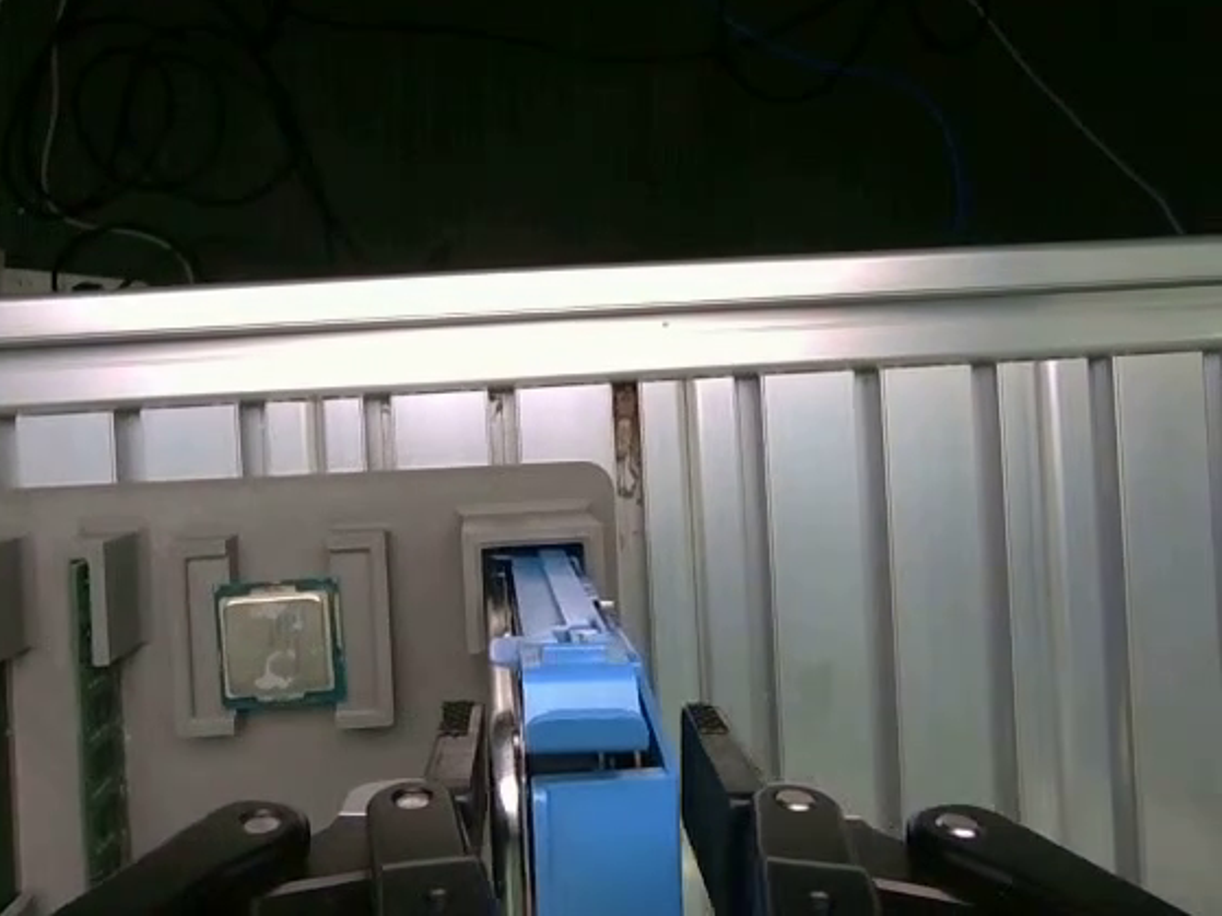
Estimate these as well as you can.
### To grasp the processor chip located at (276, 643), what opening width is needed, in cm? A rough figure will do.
4 cm or so.

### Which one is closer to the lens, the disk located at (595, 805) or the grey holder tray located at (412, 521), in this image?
I'd say the disk.

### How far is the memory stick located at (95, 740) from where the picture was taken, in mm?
Roughly 245 mm.

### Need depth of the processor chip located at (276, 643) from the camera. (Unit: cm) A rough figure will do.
Its depth is about 26 cm.

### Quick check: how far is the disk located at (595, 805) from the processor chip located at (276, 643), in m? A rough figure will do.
I get 0.16 m.

